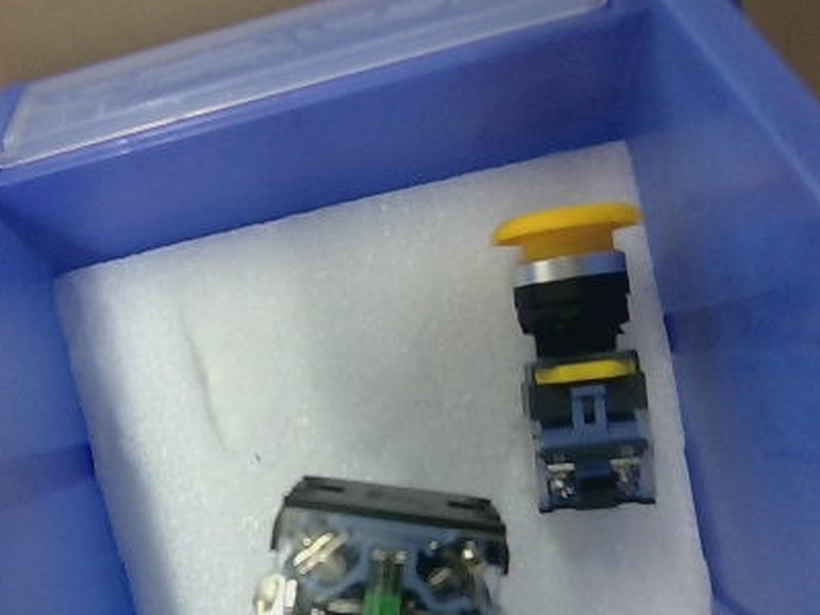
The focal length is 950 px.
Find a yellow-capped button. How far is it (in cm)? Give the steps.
Position in the image: (568, 230)
Edge pixels: (494, 241), (639, 222)
Size in pixels = sqrt((639 - 494)^2 + (241 - 222)^2) = 146 px
Actual size ≈ 3.7 cm
Distance = focal length * actual size / size in pixels = 950 * 3.7 / 146 = 24.1 cm
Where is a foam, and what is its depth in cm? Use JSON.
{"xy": [341, 341], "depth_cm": 28.0}
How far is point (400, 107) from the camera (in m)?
0.245
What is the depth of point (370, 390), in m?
0.280
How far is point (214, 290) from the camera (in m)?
0.283
